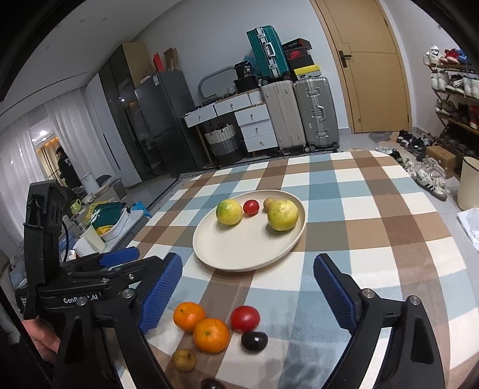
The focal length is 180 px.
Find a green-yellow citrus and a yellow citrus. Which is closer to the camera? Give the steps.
Green-yellow citrus: pixel (228, 212), depth: about 32.6 cm
Yellow citrus: pixel (282, 214), depth: about 27.0 cm
Comparison: 27.0 < 32.6
Closer: yellow citrus
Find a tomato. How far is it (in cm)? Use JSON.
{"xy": [245, 318], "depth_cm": 16.7}
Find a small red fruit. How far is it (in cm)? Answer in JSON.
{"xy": [250, 206], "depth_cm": 34.9}
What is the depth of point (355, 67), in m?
1.479
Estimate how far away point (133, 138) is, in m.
2.535
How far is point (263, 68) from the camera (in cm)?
148.6
